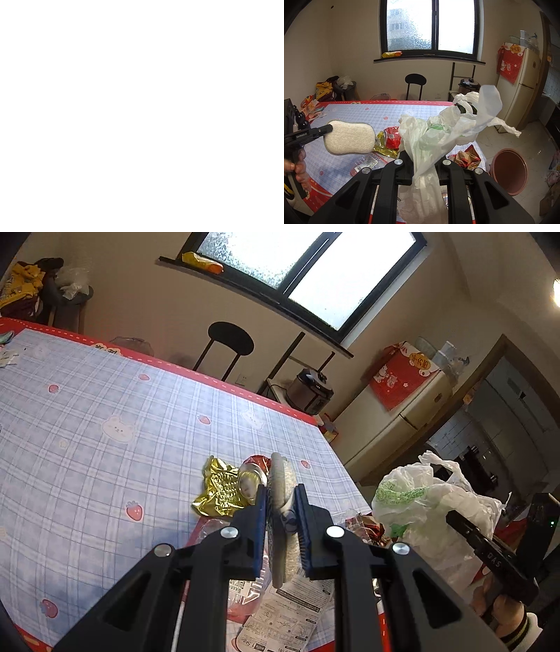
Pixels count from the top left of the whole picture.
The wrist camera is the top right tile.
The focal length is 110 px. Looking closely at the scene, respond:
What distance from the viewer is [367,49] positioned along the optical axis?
1.054 meters

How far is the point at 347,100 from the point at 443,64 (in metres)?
1.459

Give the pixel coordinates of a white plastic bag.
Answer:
(439, 130)

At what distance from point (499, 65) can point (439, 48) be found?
98.6 cm

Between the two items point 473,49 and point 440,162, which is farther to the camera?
point 473,49

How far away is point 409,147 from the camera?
0.298 feet

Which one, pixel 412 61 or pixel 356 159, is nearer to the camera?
pixel 356 159

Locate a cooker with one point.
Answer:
[469, 85]

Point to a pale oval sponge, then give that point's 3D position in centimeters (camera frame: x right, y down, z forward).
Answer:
(350, 136), at (-18.2, 5.8, 22.4)

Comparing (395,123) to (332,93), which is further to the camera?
(332,93)

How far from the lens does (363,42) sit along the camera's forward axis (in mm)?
980

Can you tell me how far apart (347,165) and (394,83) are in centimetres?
124.5

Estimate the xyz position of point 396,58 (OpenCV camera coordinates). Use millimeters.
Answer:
(-321, -706, 1187)

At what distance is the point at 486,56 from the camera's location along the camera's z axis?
121.5 cm

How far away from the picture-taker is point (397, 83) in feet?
4.589

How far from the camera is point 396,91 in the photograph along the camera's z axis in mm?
1460

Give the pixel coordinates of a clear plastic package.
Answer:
(366, 162)

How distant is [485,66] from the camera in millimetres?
1313

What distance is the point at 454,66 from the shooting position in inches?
51.96

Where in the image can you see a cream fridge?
(523,93)

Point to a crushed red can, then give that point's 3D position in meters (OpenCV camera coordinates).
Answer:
(392, 136), at (-0.110, 0.083, 0.392)

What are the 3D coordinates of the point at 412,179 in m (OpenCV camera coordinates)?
(-0.007, 0.047, 0.067)

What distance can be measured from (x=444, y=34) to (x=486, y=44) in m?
0.653
